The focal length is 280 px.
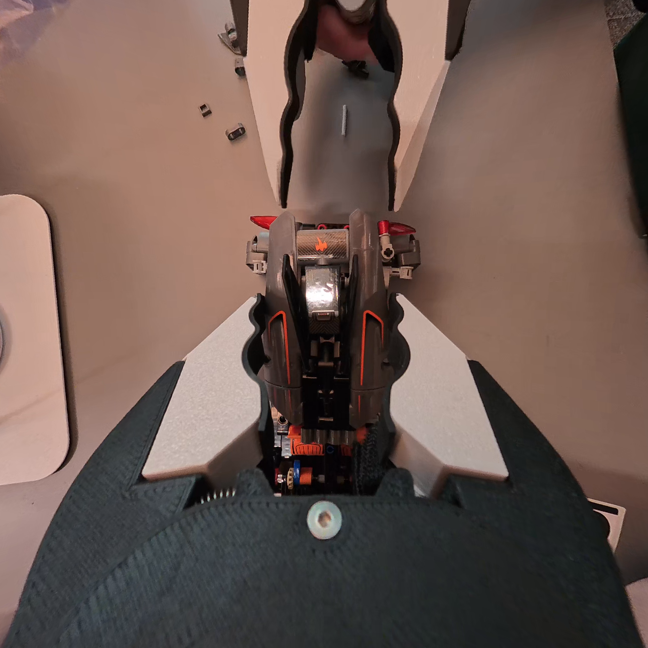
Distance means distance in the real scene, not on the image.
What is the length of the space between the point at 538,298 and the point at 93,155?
0.37 metres

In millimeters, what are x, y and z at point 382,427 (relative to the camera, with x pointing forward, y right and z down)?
(74, 16, 27)

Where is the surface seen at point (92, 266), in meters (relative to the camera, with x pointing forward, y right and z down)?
(0.228, -0.186, -0.046)

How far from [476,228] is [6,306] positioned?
14.77 inches

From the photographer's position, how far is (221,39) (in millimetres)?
231

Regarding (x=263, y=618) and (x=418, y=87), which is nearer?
(x=263, y=618)

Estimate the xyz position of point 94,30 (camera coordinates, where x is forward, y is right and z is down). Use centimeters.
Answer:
(23.7, -19.0, -24.4)

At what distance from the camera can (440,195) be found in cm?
21.8

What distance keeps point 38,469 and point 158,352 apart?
0.13 metres

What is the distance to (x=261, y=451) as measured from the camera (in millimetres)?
73

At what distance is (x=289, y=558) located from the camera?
4.5 cm

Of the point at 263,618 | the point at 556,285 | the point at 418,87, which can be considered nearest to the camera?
the point at 263,618

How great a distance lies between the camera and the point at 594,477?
0.662ft

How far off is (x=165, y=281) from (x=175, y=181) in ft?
0.27

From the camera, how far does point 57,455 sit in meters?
0.22

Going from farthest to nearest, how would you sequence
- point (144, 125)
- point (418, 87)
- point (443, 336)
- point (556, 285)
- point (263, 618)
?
point (144, 125) > point (556, 285) > point (418, 87) > point (443, 336) > point (263, 618)

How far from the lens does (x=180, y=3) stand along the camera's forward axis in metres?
0.23

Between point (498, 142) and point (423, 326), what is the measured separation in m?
0.21

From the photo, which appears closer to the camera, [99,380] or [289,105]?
[289,105]

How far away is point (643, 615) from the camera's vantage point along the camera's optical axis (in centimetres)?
19.5

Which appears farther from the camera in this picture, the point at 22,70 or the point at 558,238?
the point at 22,70

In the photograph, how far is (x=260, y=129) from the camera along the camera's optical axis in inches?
5.64

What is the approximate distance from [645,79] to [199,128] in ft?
1.07
